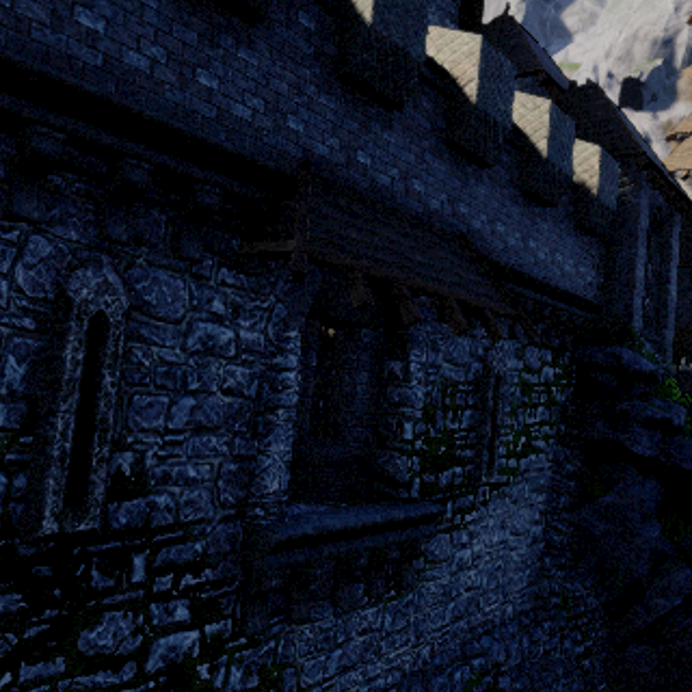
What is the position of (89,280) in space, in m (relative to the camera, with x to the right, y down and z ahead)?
(-2.57, -0.67, 6.62)

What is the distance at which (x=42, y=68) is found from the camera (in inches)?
223

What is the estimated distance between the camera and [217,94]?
24.3 ft

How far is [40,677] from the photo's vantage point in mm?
6692

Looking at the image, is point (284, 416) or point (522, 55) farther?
point (522, 55)

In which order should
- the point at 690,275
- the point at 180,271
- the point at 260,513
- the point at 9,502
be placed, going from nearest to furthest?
1. the point at 9,502
2. the point at 180,271
3. the point at 260,513
4. the point at 690,275

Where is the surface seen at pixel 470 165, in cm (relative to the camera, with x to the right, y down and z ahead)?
(212, -321, 1225)

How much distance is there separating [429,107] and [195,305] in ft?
18.1

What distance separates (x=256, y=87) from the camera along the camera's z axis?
7.89 metres

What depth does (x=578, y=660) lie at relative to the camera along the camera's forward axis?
17.7 metres

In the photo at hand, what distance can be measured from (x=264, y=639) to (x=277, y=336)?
398 cm

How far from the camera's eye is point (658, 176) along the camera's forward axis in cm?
2103

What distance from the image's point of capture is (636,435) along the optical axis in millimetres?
18473

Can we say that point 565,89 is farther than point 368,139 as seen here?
Yes

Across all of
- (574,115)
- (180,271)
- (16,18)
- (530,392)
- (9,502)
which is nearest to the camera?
(16,18)

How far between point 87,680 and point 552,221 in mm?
12487

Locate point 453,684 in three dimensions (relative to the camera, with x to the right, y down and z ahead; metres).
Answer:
(1.81, 5.94, 13.05)

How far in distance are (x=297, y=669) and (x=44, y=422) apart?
5545 millimetres

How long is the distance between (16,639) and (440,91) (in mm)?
9583

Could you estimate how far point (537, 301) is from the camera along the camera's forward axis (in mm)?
15201

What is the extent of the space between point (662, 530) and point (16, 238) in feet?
63.6

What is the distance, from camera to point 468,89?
11288 mm

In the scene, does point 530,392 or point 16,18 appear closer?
point 16,18
